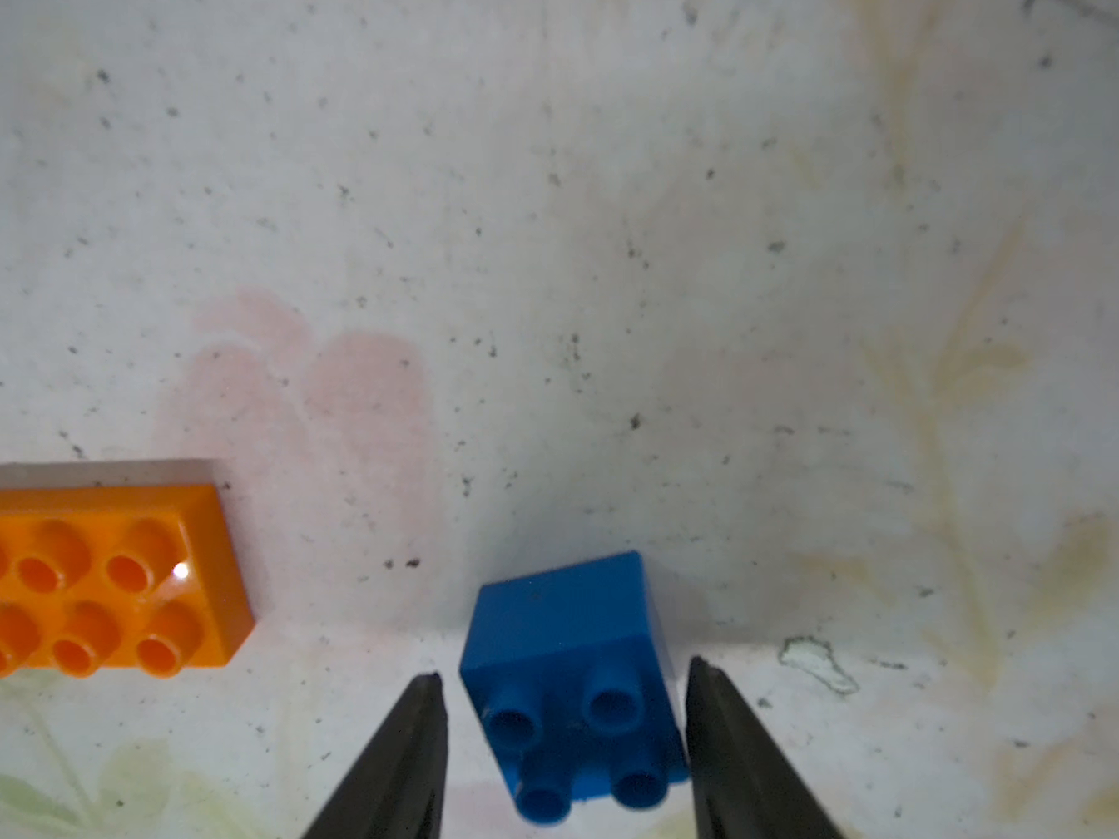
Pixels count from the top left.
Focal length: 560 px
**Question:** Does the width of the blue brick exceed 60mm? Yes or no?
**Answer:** no

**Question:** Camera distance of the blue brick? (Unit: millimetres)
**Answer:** roughly 86mm

